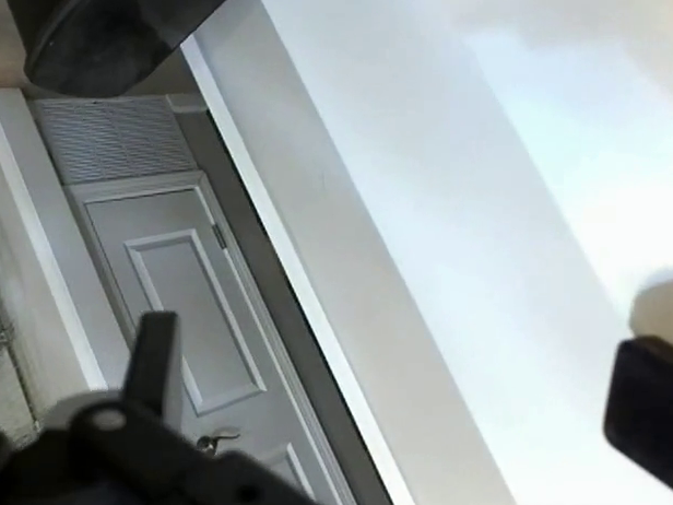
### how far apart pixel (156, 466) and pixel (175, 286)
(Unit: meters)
Around 2.38 metres.

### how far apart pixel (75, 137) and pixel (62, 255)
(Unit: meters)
Around 0.45 metres.

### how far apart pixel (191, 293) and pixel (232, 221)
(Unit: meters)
Around 0.34 metres.

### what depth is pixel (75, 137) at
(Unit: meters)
Around 2.42 metres.

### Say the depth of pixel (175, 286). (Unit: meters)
Around 2.44 metres.

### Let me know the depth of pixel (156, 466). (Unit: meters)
Around 0.10 metres.

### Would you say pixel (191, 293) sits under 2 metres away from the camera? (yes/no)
No.

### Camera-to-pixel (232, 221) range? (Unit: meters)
Around 2.71 metres.

